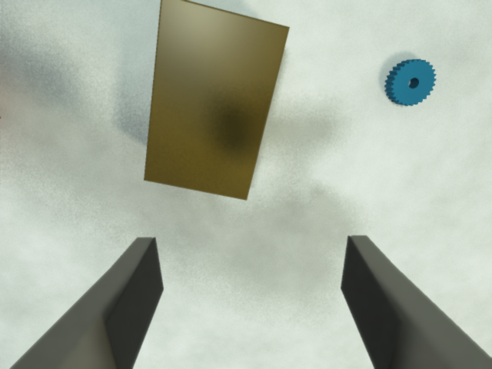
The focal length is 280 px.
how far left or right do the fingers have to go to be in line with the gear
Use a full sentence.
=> In the left-right direction, the gear is displaced from the claw by 99 mm to the right.
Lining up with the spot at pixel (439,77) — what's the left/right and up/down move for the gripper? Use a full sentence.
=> In the wrist camera view, aligning the jaws with the spot at pixel (439,77) takes a move of 116 mm to the right and 60 mm up.
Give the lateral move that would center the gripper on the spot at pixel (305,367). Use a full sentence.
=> Relative to the jaws, the side-to-side position of the spot at pixel (305,367) is 55 mm to the right.
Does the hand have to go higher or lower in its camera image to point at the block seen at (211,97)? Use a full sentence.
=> To face the block seen at (211,97) head-on, the arm should shift in its camera frame up.
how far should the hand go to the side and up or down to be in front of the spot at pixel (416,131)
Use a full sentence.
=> Along its own axes, the gripper should go toward the spot at pixel (416,131) by 110 mm to the right and 27 mm up.
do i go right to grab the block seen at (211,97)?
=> no
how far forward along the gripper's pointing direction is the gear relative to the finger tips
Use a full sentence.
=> Ignoring sideways offset, the gear is ahead of the fingertips along the approach axis by 96 mm.
